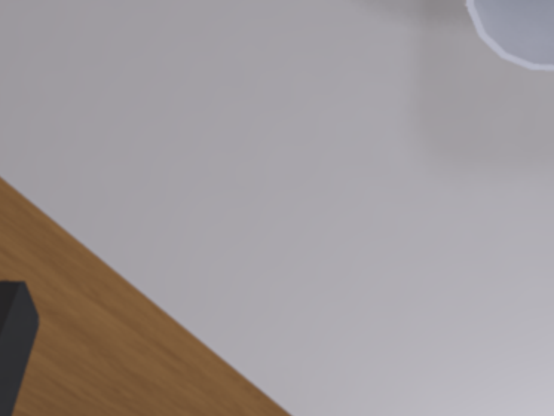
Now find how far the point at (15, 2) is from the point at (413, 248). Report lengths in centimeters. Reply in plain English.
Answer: Measured point to point, the point at (413, 248) and the point at (15, 2) are 23.2 cm apart.
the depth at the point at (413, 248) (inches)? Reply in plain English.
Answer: The depth of the point at (413, 248) is 14.4 in.
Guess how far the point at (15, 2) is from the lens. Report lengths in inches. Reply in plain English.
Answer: The point at (15, 2) lies at roughly 10.2 in from the camera.
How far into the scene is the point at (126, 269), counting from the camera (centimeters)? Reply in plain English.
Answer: Along the camera's viewing axis, the point at (126, 269) is 37.2 cm out.
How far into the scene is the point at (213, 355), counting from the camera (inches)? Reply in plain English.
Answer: The point at (213, 355) appears at a camera distance of 71.0 in.
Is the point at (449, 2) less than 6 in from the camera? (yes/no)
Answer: no
